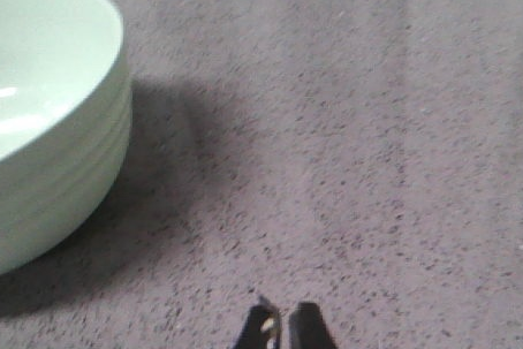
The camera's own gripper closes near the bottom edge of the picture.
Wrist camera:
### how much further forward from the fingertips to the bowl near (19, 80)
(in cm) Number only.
26.2

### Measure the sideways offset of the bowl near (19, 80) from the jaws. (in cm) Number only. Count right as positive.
-16.1

